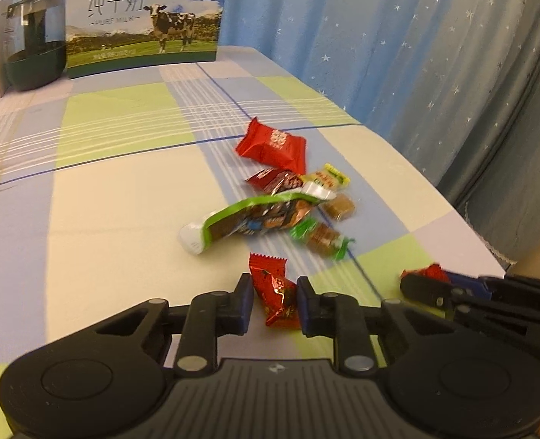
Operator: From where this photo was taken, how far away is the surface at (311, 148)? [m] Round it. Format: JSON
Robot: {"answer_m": 0.31}
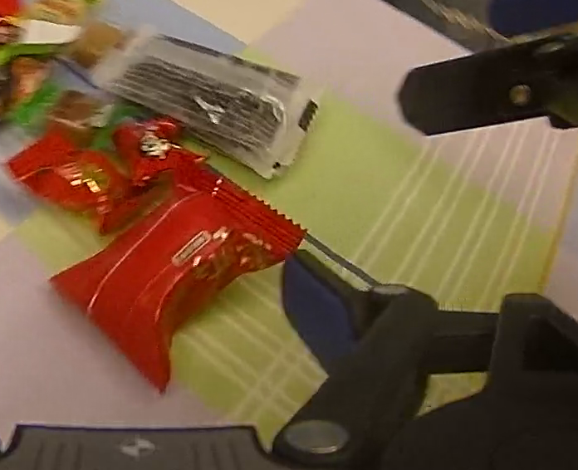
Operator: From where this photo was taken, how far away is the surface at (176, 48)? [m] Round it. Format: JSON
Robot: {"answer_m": 0.25}
